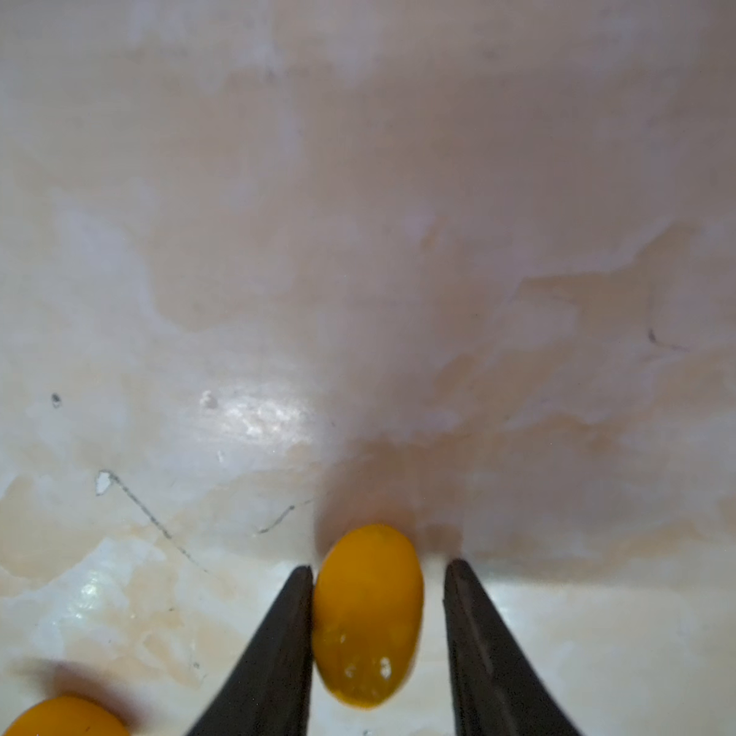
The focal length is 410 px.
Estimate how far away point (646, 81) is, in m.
0.063
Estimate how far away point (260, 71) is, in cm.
6.7
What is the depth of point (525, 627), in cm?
10.3
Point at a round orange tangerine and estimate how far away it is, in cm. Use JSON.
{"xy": [368, 589], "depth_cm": 8.2}
